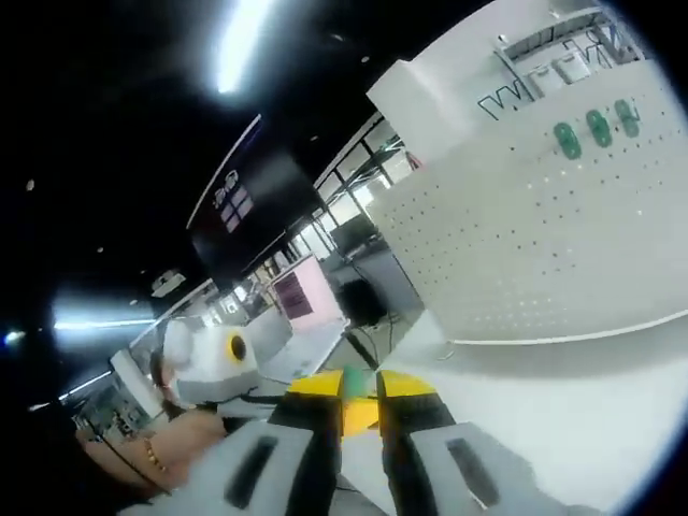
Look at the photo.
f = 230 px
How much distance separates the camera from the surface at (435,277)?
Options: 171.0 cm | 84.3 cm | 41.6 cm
41.6 cm
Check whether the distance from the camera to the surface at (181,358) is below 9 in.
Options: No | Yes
Yes
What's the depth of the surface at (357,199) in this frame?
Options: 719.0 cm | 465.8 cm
465.8 cm
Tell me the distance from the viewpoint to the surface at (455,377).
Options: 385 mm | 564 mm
385 mm
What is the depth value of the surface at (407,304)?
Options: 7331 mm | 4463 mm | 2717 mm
2717 mm
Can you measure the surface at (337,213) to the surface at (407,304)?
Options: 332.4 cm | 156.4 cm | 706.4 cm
332.4 cm
